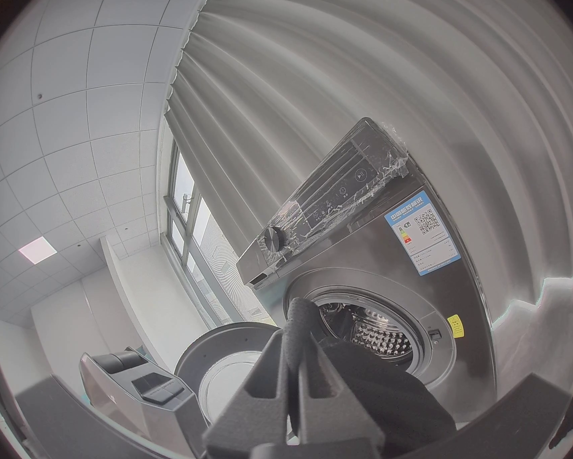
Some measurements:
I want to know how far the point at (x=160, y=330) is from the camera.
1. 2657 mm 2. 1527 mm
1. 2657 mm
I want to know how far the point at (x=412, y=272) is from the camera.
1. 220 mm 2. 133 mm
1. 220 mm
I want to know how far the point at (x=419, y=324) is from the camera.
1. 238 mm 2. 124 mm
1. 238 mm
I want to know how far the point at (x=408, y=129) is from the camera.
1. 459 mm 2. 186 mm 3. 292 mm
1. 459 mm
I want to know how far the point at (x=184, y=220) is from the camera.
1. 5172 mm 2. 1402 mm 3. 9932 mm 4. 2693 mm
4. 2693 mm
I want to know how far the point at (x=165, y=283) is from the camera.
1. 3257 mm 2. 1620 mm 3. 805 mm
1. 3257 mm
